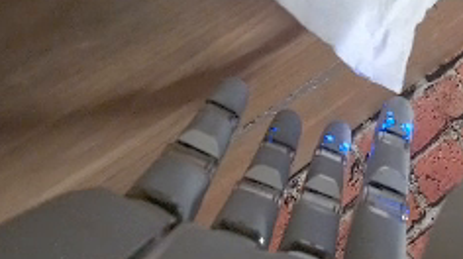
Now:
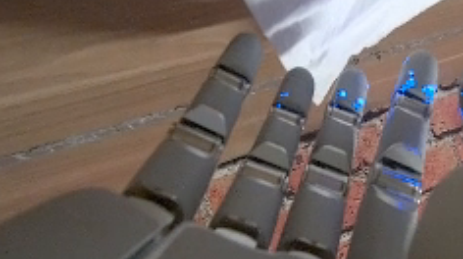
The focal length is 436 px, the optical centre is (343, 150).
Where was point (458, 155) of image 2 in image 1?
out of view
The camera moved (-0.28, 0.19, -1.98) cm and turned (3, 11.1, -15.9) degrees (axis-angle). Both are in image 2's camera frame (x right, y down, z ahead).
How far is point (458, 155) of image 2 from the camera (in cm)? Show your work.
Same point in image 1: out of view, so can't triangulate
Depth by eye: about 74.8 cm
